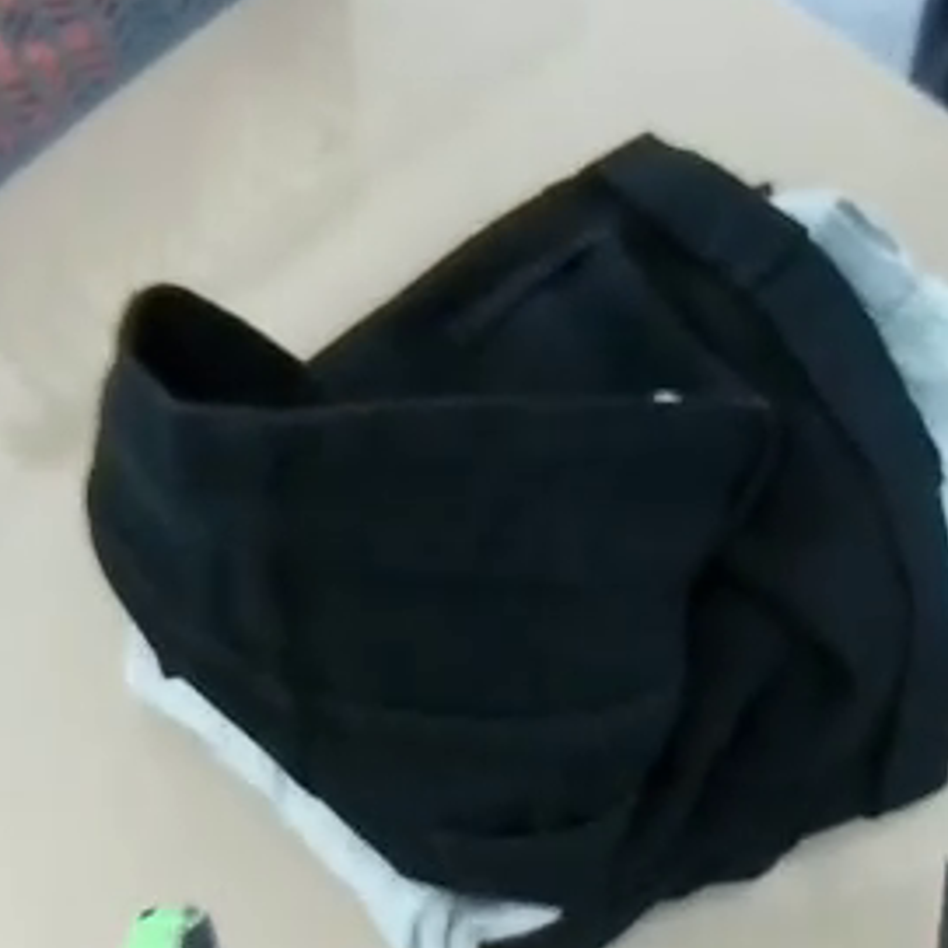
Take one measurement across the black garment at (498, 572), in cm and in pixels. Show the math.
Actual size ≈ 21.8 cm
Edges: (267, 747), (856, 303)
Size in pixels = √((856 - 267)² + (747 - 303)²) = 738 px
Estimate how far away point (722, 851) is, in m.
0.400
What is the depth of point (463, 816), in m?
0.317
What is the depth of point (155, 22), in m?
0.507
